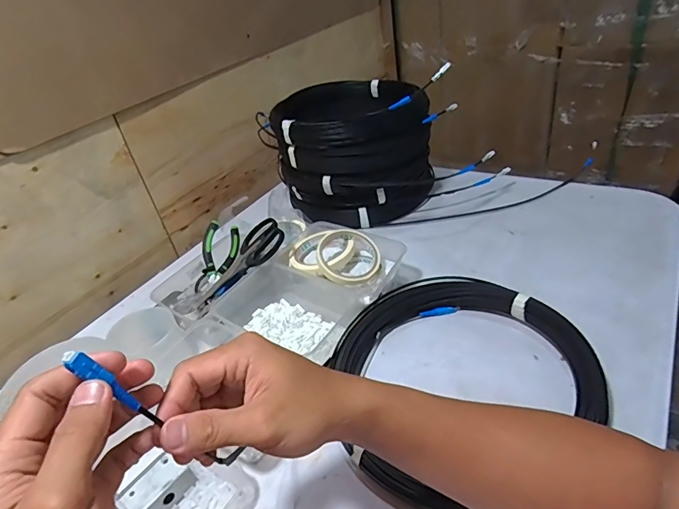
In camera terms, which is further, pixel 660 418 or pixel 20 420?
pixel 660 418

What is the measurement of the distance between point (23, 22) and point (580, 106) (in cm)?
126.5

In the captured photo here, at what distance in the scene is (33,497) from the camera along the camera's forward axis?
0.181 m

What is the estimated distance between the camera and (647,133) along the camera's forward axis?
1.150 m

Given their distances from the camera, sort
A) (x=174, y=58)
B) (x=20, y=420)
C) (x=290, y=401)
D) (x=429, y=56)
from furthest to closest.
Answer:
(x=429, y=56) > (x=174, y=58) > (x=290, y=401) > (x=20, y=420)

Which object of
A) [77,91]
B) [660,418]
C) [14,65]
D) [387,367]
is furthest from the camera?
[77,91]

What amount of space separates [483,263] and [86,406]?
0.581m

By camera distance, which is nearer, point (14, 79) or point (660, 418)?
point (660, 418)

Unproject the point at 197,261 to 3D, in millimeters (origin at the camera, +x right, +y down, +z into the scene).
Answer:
(-222, 11, 687)

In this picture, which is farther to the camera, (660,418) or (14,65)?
(14,65)

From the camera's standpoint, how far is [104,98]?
0.777 meters

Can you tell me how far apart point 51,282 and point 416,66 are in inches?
47.66

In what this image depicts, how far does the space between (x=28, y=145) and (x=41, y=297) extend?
0.836 feet

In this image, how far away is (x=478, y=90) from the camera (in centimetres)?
132.1

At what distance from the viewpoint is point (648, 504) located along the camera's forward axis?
0.951 ft

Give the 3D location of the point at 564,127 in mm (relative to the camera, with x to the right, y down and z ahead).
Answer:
(652, -369, 1271)

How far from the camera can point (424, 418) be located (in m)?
0.309

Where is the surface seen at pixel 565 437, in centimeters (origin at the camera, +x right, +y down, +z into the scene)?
(16.6, 13.5, 32.3)

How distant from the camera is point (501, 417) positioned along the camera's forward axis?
1.088ft

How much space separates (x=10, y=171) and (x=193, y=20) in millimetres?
457

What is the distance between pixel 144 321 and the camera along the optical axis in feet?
2.002

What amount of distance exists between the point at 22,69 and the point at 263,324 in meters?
0.536

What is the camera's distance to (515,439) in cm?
31.8
